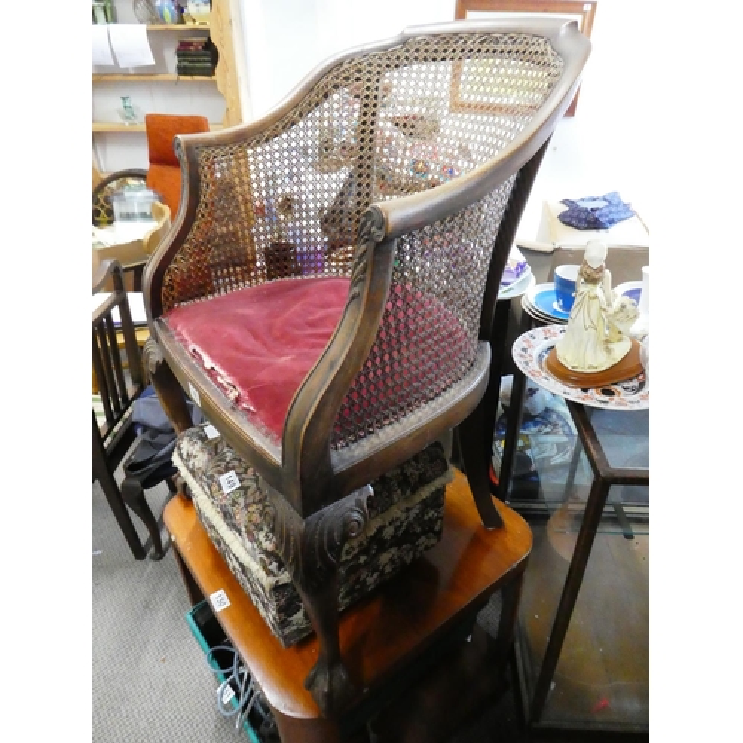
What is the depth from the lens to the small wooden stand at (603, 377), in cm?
75.2
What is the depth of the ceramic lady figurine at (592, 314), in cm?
74.9
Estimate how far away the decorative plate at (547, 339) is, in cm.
74.1
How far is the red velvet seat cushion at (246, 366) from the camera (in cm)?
78.7
